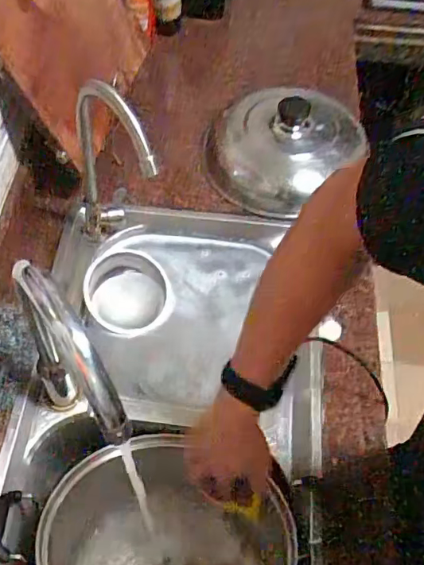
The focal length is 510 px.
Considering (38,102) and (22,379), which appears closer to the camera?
(22,379)

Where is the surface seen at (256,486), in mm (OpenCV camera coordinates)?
(58, 261, 632)

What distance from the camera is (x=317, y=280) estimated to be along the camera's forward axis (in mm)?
494

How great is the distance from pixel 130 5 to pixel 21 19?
0.376m

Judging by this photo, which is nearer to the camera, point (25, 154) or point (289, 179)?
point (25, 154)

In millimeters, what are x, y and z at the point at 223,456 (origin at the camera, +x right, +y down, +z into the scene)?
(15, 228, 650)

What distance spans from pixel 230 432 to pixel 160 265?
276mm

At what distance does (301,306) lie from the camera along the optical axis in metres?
0.504

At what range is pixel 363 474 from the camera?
2.042 feet

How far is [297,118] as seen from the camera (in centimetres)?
86.7

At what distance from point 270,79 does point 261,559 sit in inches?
33.95

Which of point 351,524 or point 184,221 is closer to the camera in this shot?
point 351,524

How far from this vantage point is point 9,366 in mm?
595

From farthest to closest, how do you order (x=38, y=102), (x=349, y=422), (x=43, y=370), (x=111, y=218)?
(x=111, y=218) → (x=38, y=102) → (x=349, y=422) → (x=43, y=370)

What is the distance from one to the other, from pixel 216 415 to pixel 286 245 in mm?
281

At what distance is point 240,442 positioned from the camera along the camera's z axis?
0.649 meters

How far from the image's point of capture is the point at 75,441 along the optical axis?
2.132 feet

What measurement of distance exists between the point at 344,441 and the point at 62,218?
20.60 inches

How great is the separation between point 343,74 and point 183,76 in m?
0.369

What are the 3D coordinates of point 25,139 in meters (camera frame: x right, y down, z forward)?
(-0.265, -0.201, 0.737)

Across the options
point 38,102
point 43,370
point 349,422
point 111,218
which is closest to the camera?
point 43,370

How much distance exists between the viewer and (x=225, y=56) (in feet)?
3.195

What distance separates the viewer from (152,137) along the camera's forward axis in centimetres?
100.6
